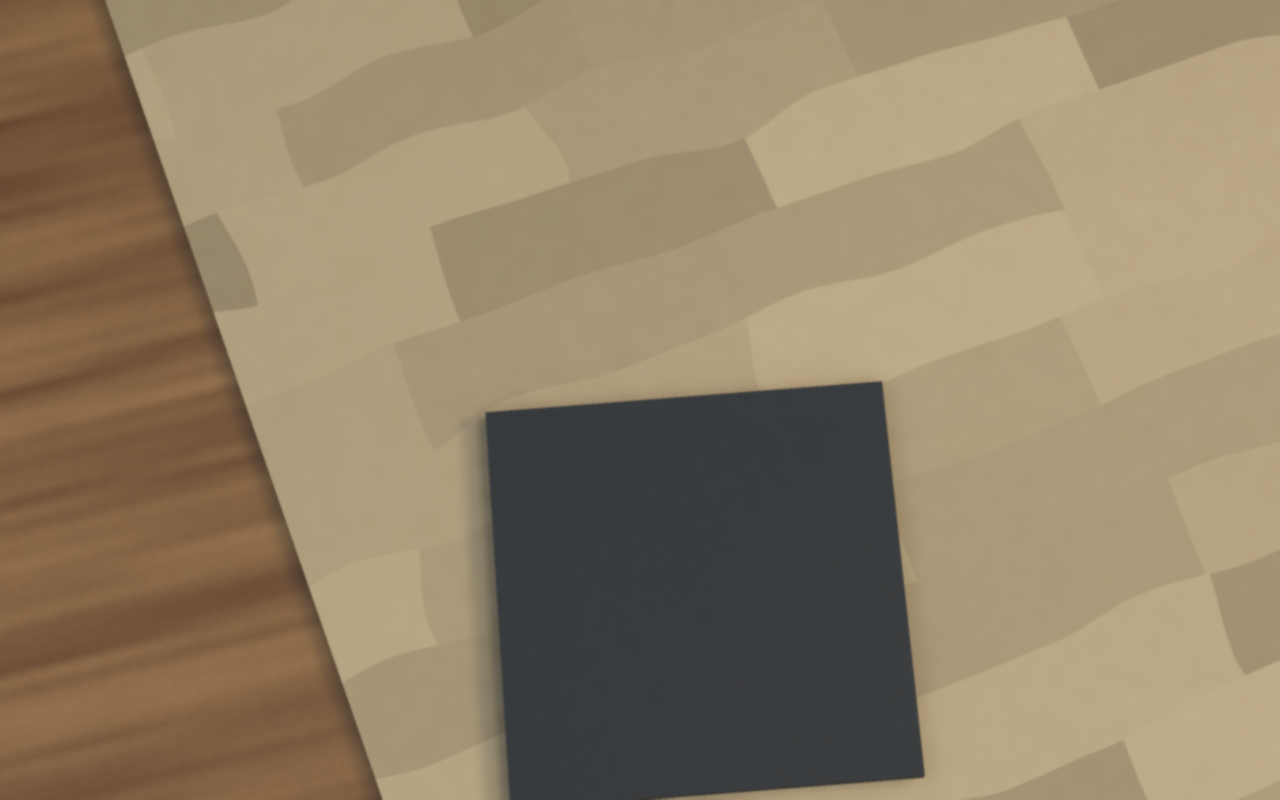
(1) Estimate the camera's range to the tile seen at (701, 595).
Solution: 42.3 cm
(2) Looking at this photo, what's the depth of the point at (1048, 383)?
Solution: 43.5 cm
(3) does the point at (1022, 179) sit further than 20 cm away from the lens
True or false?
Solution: true
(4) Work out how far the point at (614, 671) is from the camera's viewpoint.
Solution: 42.0 cm
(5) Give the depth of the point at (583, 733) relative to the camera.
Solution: 41.7 cm
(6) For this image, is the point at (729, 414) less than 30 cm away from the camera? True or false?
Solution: false
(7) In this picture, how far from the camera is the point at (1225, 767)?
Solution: 41.6 cm
